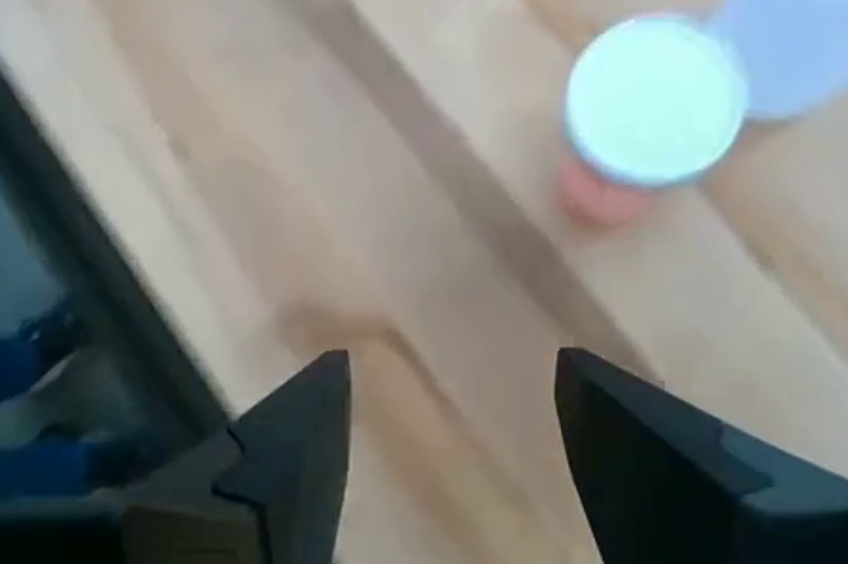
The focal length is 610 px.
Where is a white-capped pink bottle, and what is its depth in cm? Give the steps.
Position in the image: (654, 110)
Endpoints: (593, 43), (683, 182)
Size in pixels = √((683 − 593)² + (182 − 43)²) = 166 px
Actual size ≈ 2.5 cm
Depth = focal length × actual size / size in pixels = 610 × 2.5 / 166 = 9.2 cm
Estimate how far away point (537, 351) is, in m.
0.152
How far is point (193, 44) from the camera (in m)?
0.176
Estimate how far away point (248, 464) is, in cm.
6.4
